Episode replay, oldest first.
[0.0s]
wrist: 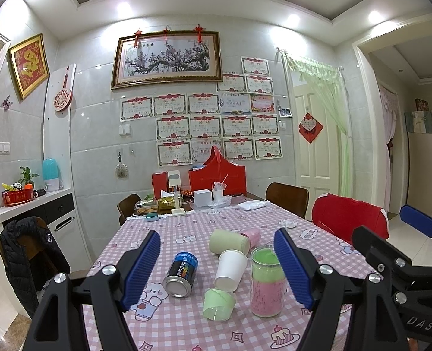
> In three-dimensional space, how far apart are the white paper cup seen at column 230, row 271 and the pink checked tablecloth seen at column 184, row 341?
around 7.2 inches
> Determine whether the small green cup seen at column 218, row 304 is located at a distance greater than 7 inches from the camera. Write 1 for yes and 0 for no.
1
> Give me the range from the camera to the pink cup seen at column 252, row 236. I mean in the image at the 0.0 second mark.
around 21.3 inches
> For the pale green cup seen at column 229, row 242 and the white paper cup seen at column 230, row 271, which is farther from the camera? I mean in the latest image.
the pale green cup
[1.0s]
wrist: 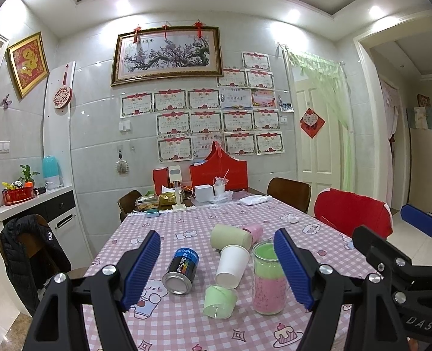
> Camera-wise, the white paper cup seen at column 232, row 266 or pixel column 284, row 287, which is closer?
pixel column 284, row 287
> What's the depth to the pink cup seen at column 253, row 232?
around 20.7 inches
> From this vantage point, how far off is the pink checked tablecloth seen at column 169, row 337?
around 8.5 inches
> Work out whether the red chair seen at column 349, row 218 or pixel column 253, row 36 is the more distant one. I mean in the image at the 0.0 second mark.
pixel column 253, row 36
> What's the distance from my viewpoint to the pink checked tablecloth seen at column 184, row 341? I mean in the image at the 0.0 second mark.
around 8.6 inches
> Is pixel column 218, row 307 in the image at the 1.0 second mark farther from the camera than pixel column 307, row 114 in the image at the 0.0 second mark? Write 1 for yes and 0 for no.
0
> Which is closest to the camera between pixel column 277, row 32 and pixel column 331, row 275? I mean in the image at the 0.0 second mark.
pixel column 331, row 275
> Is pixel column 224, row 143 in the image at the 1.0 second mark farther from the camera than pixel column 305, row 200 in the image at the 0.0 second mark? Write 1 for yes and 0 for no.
1
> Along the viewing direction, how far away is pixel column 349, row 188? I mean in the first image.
around 75.1 inches
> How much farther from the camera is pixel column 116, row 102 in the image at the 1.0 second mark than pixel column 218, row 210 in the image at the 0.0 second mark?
11.9 inches
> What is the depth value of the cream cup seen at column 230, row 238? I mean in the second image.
around 19.1 inches
